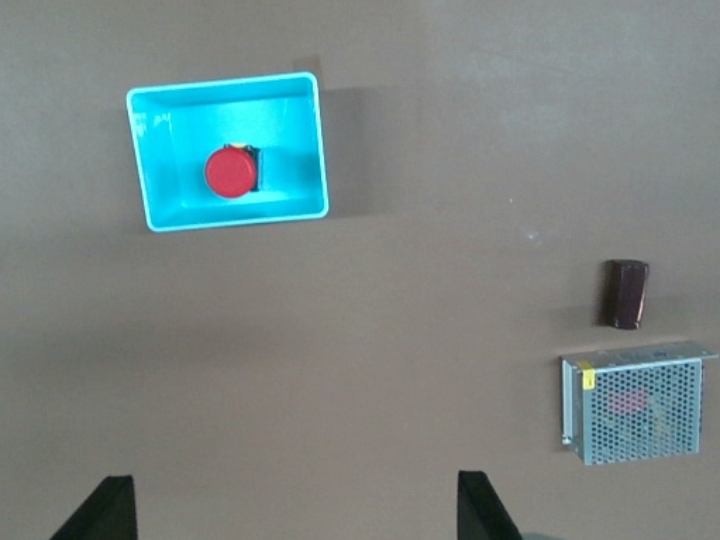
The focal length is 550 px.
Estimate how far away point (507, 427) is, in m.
0.548
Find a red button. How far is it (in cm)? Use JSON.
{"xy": [231, 171], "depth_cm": 41.1}
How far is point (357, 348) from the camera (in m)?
0.527
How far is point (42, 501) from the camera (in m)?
0.567
